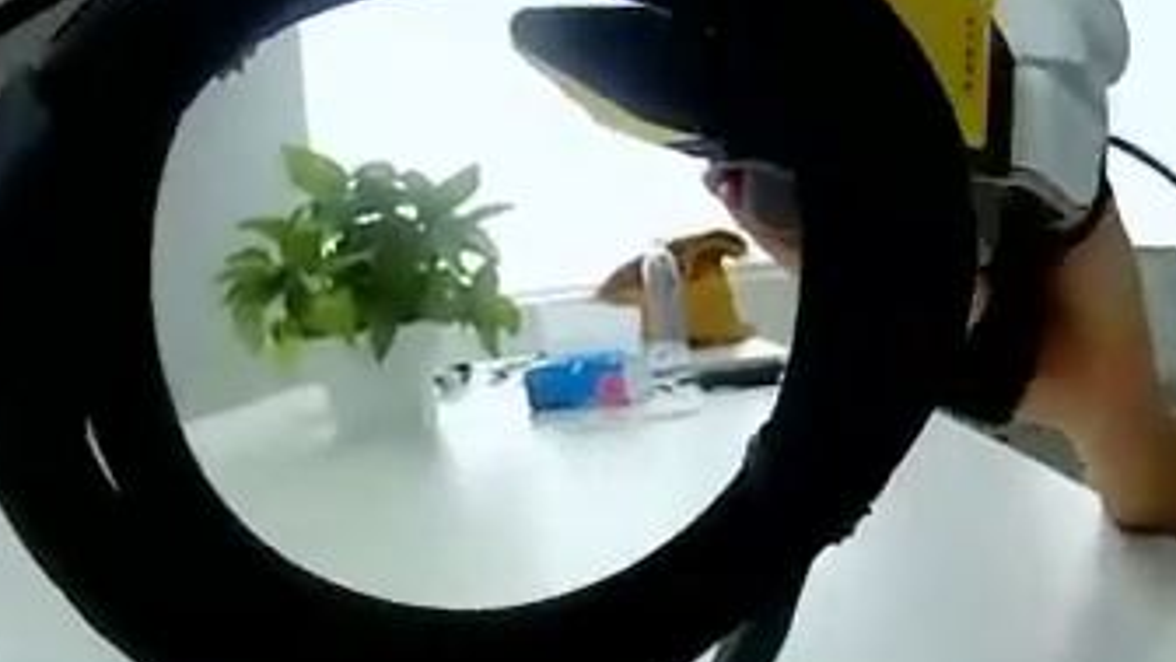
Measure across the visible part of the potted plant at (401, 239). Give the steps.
Real span: about 32.0 cm
Edges: (291, 359), (469, 166)
Span in the image = sqrt((469 - 291)^2 + (359 - 166)^2) = 263 px
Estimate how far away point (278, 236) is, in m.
0.831
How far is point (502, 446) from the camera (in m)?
0.711
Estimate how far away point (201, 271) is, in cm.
234.4
